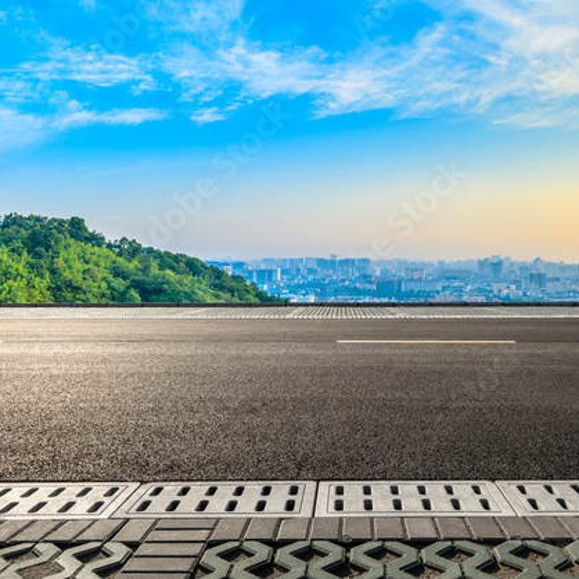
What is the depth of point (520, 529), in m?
2.838
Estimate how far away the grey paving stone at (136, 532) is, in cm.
285.7
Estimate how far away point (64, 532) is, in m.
2.842
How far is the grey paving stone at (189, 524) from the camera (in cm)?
292.2
